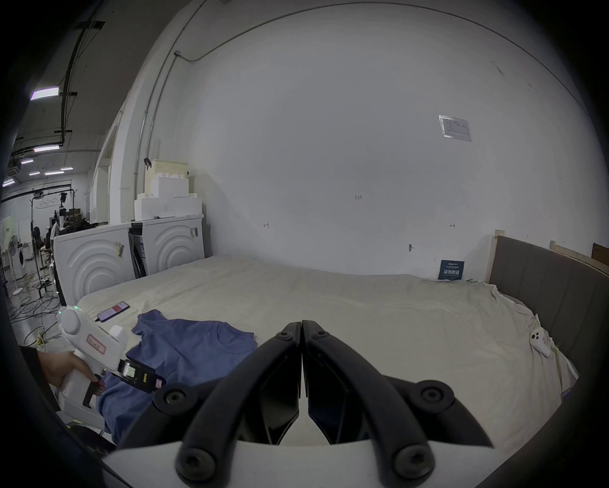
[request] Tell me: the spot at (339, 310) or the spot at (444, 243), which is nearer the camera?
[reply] the spot at (339, 310)
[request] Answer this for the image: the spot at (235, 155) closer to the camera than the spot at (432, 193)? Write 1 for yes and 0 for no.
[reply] 0
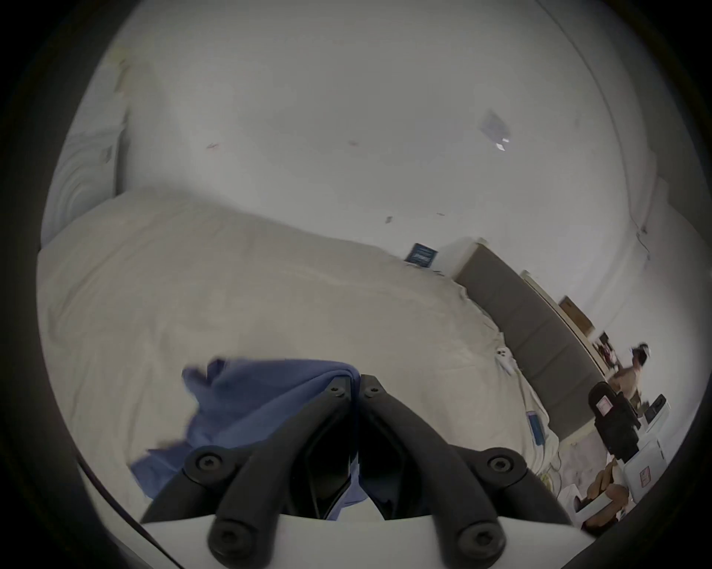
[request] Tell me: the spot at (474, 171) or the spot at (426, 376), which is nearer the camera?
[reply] the spot at (426, 376)
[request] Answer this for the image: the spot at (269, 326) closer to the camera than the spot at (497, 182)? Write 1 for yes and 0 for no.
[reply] 1
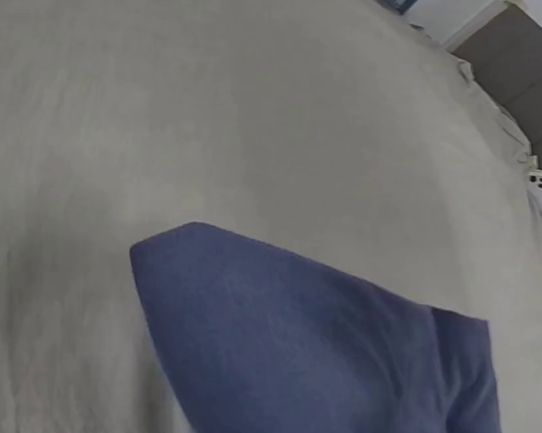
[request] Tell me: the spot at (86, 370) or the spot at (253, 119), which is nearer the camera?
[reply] the spot at (86, 370)
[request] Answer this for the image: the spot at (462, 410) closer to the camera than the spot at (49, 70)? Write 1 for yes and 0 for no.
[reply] 1
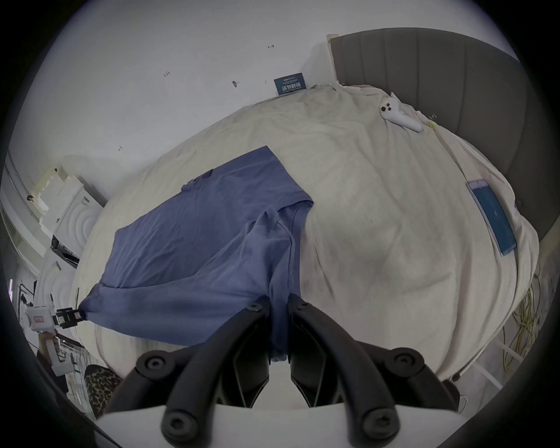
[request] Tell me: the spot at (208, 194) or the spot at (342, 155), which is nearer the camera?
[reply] the spot at (342, 155)
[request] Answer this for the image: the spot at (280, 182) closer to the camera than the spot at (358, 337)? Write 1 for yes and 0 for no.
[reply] 0
